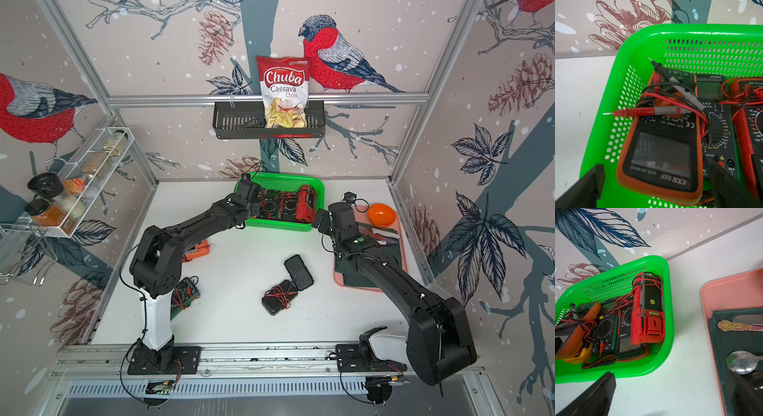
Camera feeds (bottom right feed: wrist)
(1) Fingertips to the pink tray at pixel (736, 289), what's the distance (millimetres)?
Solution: about 280 mm
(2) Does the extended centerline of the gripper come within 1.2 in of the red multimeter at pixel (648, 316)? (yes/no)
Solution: no
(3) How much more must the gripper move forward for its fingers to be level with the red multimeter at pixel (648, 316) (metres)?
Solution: about 0.166 m
